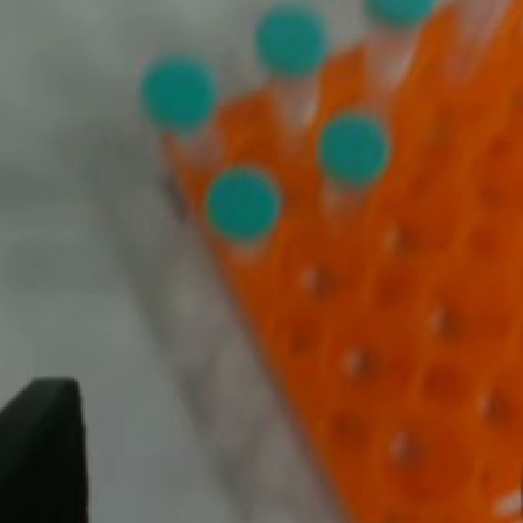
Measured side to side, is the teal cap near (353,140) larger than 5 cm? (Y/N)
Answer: N
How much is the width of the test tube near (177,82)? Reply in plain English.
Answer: The real-world width of the test tube near (177,82) is close to 1.9 cm.
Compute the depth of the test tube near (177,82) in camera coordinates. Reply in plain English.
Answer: From the viewpoint of this photo, the test tube near (177,82) is 27.4 cm away.
